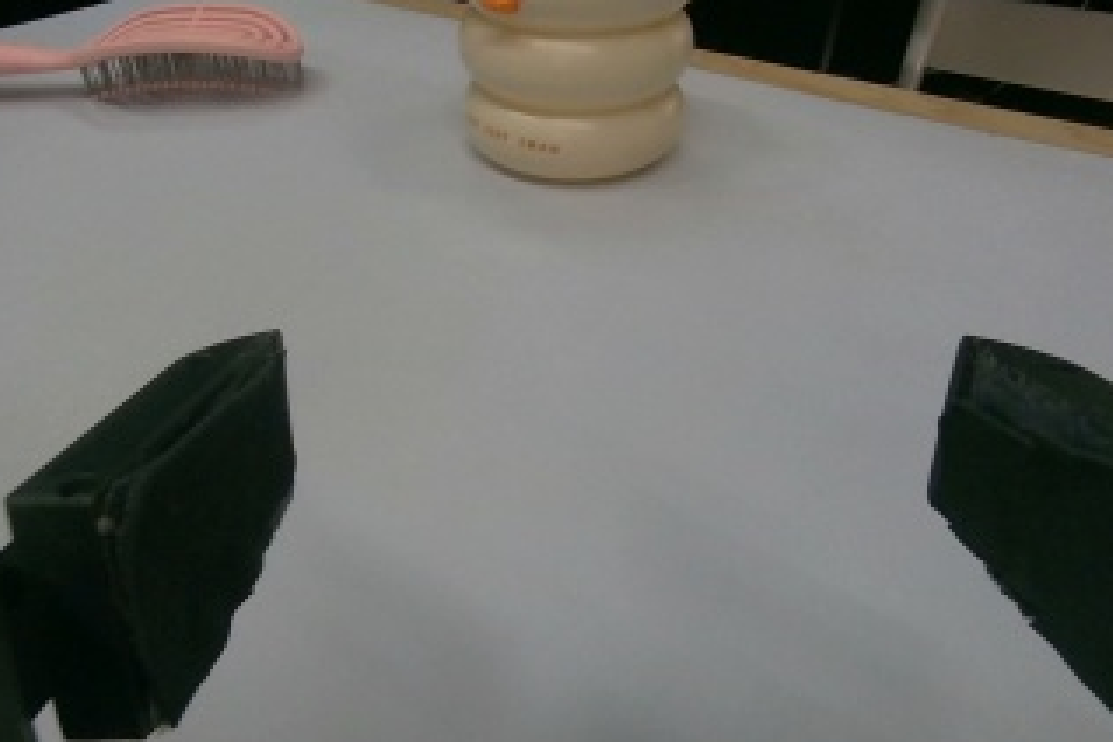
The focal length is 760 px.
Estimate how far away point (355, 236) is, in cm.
30.3
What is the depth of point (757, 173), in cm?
34.7
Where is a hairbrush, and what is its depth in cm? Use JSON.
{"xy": [89, 50], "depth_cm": 39.9}
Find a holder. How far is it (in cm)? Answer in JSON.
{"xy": [579, 43], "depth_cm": 29.6}
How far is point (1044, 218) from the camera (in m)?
0.312
